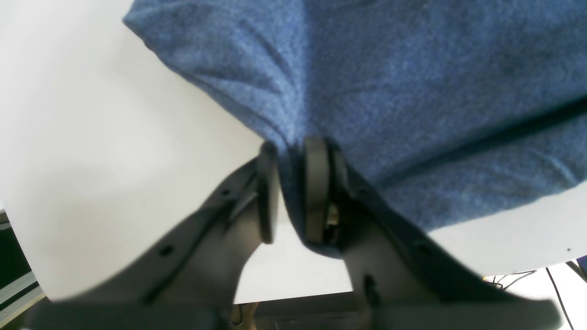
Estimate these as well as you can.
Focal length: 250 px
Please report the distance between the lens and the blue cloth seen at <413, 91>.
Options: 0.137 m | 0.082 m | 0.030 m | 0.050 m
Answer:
0.137 m
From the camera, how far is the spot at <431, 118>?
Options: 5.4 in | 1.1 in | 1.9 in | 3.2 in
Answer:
5.4 in
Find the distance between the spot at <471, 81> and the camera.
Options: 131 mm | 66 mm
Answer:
131 mm
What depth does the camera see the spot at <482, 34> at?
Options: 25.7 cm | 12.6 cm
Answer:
12.6 cm
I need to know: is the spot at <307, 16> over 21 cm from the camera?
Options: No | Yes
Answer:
No
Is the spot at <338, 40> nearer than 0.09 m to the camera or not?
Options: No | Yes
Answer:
No
